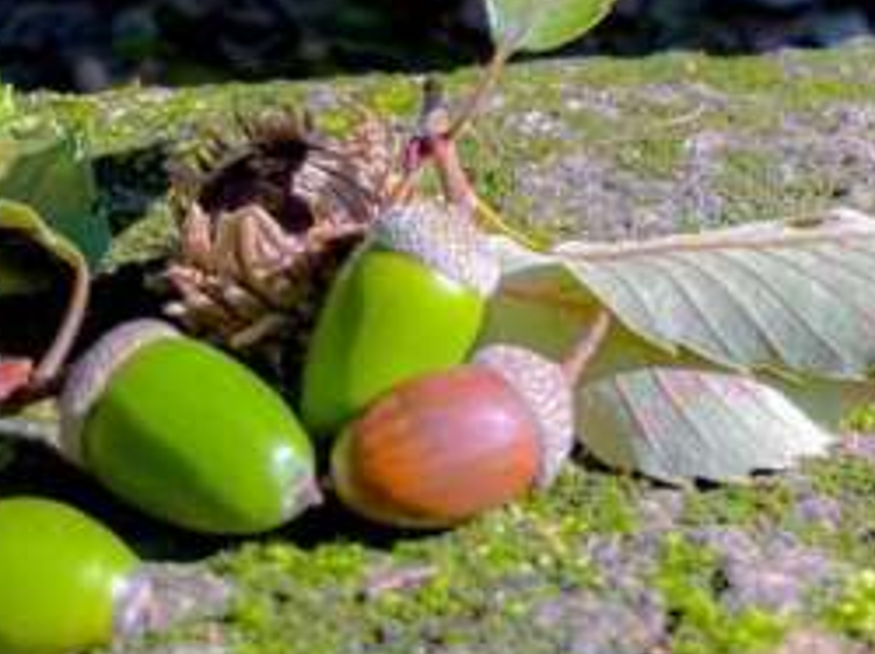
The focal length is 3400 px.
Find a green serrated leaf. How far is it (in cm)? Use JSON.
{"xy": [831, 288], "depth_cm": 27.3}
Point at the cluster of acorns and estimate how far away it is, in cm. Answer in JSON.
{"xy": [243, 424], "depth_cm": 25.4}
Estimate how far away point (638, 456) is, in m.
0.270
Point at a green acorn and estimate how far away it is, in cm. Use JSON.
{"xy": [187, 431], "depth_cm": 25.3}
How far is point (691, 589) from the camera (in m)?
0.257
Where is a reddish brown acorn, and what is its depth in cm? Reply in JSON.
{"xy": [460, 438], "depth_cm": 25.6}
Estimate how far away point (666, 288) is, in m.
0.272
